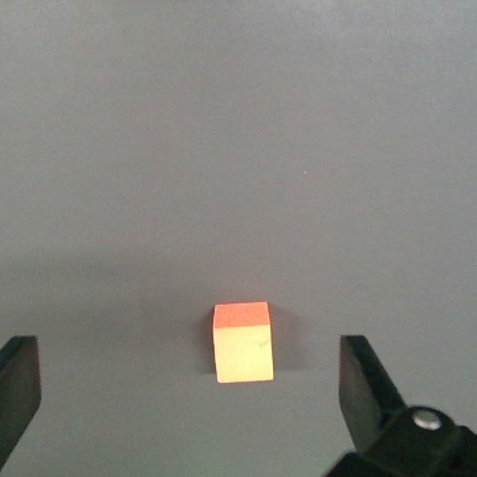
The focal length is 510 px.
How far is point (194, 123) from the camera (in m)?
0.560
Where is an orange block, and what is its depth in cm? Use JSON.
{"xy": [240, 323], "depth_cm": 54.2}
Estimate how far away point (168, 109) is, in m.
0.559
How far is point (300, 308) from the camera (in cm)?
58.9
